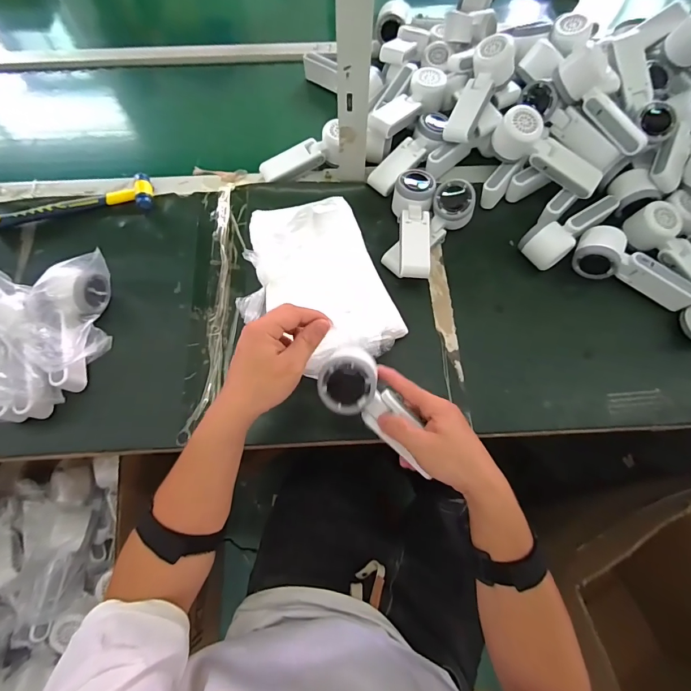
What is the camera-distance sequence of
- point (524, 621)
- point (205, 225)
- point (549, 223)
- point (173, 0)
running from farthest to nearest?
point (173, 0) → point (205, 225) → point (549, 223) → point (524, 621)

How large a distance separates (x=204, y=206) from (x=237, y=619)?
616mm

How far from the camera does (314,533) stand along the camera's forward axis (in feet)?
1.837

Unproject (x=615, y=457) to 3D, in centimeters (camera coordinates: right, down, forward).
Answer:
(87.3, 36.3, 122.4)

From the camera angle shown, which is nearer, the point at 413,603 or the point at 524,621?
the point at 524,621

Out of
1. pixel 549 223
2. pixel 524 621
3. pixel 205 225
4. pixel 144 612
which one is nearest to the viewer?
pixel 144 612

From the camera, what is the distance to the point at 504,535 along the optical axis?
350mm

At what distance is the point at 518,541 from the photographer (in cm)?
35.0

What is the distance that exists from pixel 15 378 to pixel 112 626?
316 mm

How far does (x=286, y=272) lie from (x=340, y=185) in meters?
0.205

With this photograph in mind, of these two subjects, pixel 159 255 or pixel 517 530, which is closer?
pixel 517 530

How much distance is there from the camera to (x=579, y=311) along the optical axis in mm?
539

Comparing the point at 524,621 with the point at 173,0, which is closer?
the point at 524,621

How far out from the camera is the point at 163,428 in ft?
1.726

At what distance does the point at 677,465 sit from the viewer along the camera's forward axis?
1.137 metres

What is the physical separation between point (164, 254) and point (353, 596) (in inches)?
22.11

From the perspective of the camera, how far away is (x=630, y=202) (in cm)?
56.9

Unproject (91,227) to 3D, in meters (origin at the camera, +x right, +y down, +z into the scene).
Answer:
(-0.396, -0.185, 0.590)

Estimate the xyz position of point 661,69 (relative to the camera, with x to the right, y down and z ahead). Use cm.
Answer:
(49.2, -43.0, 59.0)

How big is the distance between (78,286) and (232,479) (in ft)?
1.086

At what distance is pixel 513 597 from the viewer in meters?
0.361

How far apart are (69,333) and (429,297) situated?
0.485m

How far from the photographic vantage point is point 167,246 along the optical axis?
584 millimetres
